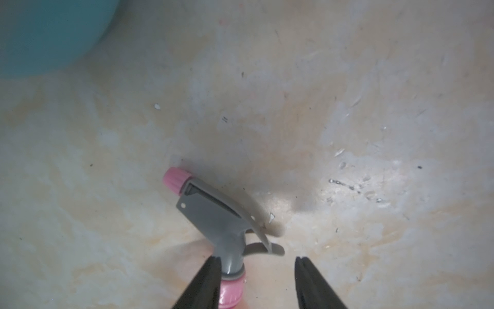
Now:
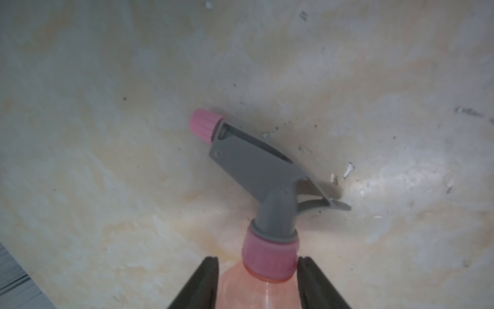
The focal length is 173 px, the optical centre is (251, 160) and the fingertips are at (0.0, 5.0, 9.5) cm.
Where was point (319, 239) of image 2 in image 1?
[259, 268]
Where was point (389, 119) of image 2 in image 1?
[291, 185]
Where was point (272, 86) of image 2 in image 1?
[210, 161]
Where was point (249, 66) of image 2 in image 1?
[191, 147]
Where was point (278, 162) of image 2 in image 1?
[230, 216]
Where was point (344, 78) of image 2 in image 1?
[258, 159]
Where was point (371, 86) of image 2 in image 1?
[276, 164]
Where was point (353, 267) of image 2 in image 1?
[287, 288]
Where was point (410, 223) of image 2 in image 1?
[318, 253]
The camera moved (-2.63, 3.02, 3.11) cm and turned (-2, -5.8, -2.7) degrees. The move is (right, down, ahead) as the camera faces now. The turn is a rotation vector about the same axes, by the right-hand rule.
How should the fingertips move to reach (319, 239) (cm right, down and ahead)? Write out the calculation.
Match in image 1: (259, 268)
Lens distortion: small
Corrected for the turn = (259, 268) rotated by (2, 5.8, 2.7) degrees = (271, 261)
Disparity in x = 271 - 319 = -48 px
Pixels from centre = 271 - 251 = 20 px
Depth = (focal length * move right - pixels from centre * move ahead) / disparity = (173 * (-2.63) - 20 * 3.11) / (-48) = (-454.99 - 62.2) / (-48) = -517.19 / (-48) = 10.8 cm
Right of the camera ≈ 4.2 cm
Down from the camera ≈ 4.6 cm
Offset = (right, down, depth) - fingertips = (4.2, 4.6, 10.8) - (0.0, 5.0, 9.5) = (4.2, -0.4, 1.3) cm
Between the fingers? maybe
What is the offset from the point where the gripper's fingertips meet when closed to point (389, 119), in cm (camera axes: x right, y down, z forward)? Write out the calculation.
Match in image 1: (291, 185)
Lens distortion: small
Corrected for the turn = (291, 185) rotated by (2, 5.8, 2.7) degrees = (309, 182)
Disparity in x = 309 - 389 = -80 px
Pixels from centre = 309 - 251 = 58 px
Depth = (focal length * move right - pixels from centre * move ahead) / disparity = (173 * (-2.63) - 58 * 3.11) / (-80) = (-454.99 - 180.38) / (-80) = -635.37 / (-80) = 7.9 cm
Right of the camera = (x - centre x) * depth / focal length = (389 - 251) * 7.9 / 173 = 6.3 cm
Down from the camera = (y - centre y) * depth / focal length = (119 - 160) * 7.9 / 173 = -1.9 cm
Offset = (right, down, depth) - fingertips = (6.3, -1.9, 7.9) - (0.0, 5.0, 9.5) = (6.3, -6.9, -1.6) cm
Between the fingers? no
